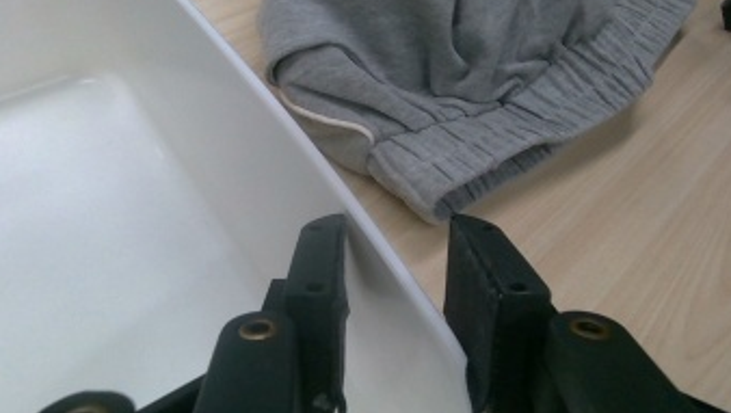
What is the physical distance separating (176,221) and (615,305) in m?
0.196

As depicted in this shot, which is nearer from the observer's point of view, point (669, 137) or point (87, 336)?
point (87, 336)

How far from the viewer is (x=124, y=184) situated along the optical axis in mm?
212

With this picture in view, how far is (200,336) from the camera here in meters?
0.182

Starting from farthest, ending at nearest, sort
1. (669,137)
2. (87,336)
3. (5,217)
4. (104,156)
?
(669,137), (104,156), (5,217), (87,336)

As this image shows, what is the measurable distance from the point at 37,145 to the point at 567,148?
26.8cm

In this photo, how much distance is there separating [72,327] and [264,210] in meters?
0.090

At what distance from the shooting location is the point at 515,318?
0.074m

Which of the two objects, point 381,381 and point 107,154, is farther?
point 107,154

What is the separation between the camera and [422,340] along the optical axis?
0.302ft

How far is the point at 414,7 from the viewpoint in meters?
0.219

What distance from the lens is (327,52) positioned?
8.43 inches

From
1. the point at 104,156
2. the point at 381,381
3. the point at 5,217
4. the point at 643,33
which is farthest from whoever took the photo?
the point at 643,33

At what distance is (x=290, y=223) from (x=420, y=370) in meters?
0.073

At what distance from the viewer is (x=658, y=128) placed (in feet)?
0.902

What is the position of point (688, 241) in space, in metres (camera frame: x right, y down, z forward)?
(0.156, 0.017, 0.229)

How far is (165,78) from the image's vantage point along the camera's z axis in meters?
0.193

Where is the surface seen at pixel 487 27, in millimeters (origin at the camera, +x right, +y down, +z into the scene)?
(56, -83, 221)

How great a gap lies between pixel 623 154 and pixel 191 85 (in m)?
0.223

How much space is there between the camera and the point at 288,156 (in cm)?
12.8

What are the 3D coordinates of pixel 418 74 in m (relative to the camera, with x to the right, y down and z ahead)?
(0.027, -0.068, 0.245)

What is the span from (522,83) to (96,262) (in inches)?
8.62

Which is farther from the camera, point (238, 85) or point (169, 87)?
point (169, 87)
